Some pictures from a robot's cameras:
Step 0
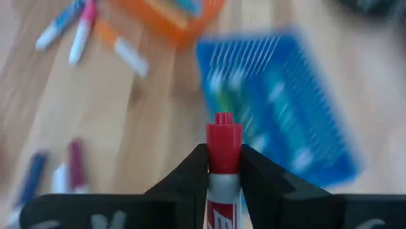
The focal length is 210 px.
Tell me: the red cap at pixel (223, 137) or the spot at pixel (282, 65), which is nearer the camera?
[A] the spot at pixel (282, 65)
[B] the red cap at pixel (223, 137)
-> [B]
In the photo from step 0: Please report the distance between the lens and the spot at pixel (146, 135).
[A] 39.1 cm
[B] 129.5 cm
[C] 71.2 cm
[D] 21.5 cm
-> [D]
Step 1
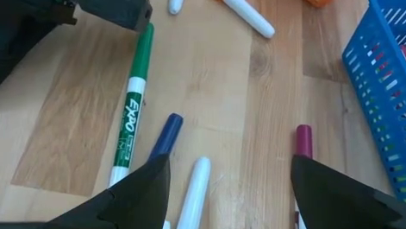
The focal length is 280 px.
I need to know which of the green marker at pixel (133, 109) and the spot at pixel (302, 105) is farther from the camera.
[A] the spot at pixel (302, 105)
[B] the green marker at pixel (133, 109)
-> [A]
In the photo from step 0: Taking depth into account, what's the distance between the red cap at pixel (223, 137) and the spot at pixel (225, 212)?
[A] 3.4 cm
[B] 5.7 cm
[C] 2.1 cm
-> [A]
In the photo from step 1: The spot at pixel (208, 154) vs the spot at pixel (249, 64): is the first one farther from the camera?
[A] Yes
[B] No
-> [B]
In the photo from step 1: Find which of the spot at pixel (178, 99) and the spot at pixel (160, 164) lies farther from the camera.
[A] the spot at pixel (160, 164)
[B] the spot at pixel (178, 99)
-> [B]
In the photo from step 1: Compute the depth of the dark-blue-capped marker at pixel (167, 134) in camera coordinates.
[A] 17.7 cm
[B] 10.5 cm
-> [A]
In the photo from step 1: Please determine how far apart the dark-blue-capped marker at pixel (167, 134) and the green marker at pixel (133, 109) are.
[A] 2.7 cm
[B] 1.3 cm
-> [A]
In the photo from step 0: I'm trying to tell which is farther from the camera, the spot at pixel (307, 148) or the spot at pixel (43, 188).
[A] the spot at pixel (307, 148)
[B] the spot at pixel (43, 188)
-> [A]
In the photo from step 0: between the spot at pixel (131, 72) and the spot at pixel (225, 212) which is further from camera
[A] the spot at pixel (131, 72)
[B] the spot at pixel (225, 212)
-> [A]
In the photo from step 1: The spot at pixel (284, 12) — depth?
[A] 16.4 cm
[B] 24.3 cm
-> [B]
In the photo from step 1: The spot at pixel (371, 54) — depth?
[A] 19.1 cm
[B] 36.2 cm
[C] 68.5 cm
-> [A]
